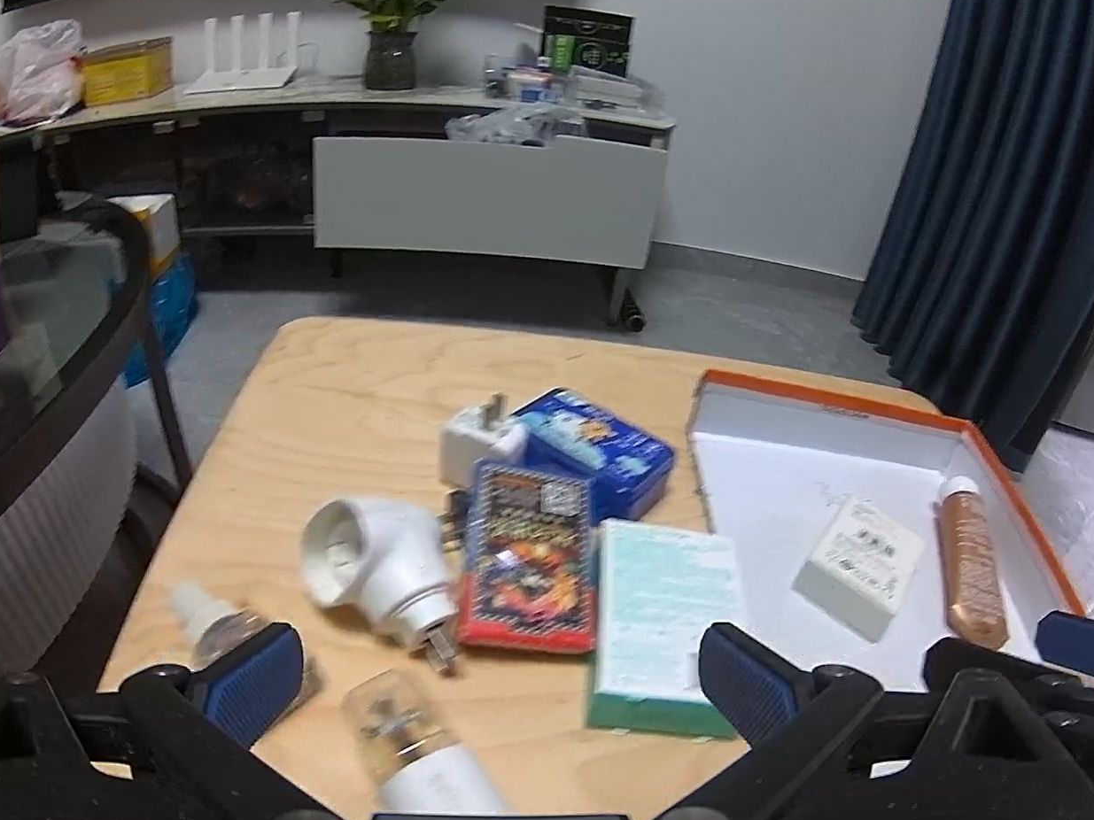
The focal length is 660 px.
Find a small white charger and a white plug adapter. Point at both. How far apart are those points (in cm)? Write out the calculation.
Small white charger: pixel (474, 437), depth ≈ 34.6 cm
White plug adapter: pixel (378, 561), depth ≈ 26.8 cm
Gap across the image ≈ 6.6 cm
Depth gap = 34.6 - 26.8 = 7.8 cm
Distance = √(gap across the image² + depth gap²) = √(6.6² + 7.8²) = 10.2 cm
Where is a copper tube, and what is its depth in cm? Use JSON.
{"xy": [971, 567], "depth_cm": 33.1}
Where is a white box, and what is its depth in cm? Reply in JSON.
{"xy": [856, 561], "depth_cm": 31.8}
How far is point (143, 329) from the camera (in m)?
0.42
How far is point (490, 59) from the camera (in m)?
1.28
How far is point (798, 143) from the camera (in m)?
1.40
